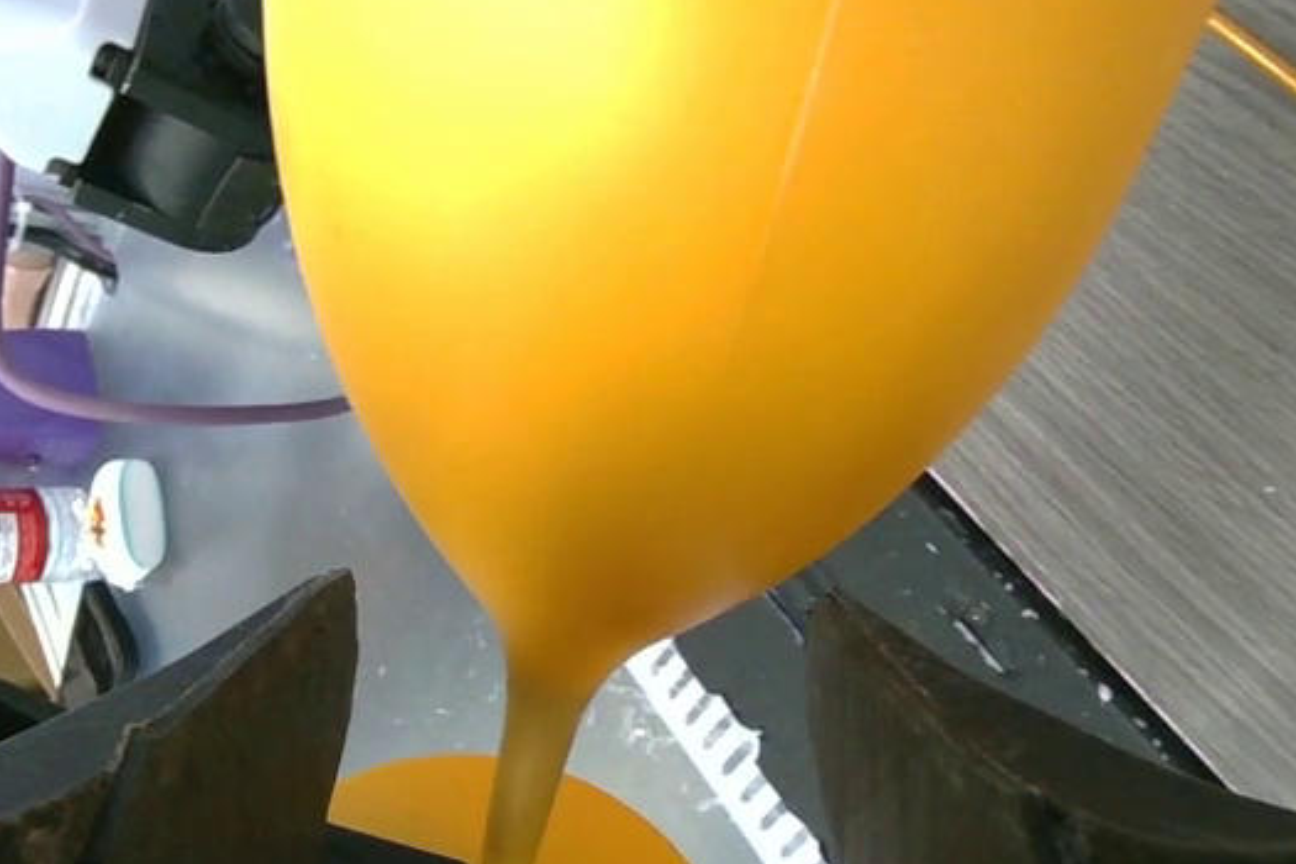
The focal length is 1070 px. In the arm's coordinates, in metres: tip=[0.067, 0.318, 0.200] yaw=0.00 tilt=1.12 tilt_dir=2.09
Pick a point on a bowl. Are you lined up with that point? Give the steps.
Bowl: at (652, 257)
Where the gripper would land if lowered straight down: (1091, 560)
Error right in the image ≈ 0.054 m, ignoring height (the point only appears left of the landing spot because of the viewpoint)
Error up in the image ≈ 0.033 m
Image right, in the arm's axes = (cos(yaw), sin(yaw)) = (cos(0.00), sin(0.00)) = (1.000, 0.000)
Image up, in the arm's axes = (-sin(yaw), cos(yaw)) = (0.000, 1.000)
Move = error right * image right + error up * image up = 0.054 * (1.000, 0.000) + 0.033 * (0.000, 1.000) = (0.054, 0.033) m
Target = tip + move = (0.067, 0.318) + (0.054, 0.033) = (0.121, 0.351) m
Length of the move = sqrt(0.054^2 + 0.033^2) = 0.063 m
Lined up (within 0.02 m)? 0.063 >= 0.02, so no
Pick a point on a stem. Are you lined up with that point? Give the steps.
Stem: at (529, 773)
Where the gripper would land if lowered straight down: (1091, 560)
Error right in the image ≈ 0.003 m
Error up in the image ≈ -0.021 m
Image right, in the arm's axes = (cos(yaw), sin(yaw)) = (cos(0.00), sin(0.00)) = (1.000, 0.000)
Image up, in the arm's axes = (-sin(yaw), cos(yaw)) = (0.000, 1.000)
Move = error right * image right + error up * image up = 0.003 * (1.000, 0.000) + (-0.021) * (0.000, 1.000) = (0.003, -0.021) m
Target = tip + move = (0.067, 0.318) + (0.003, -0.021) = (0.070, 0.297) m
Length of the move = sqrt(0.003^2 + (-0.021)^2) = 0.021 m
Lined up (within 0.02 m)? 0.021 >= 0.02, so no
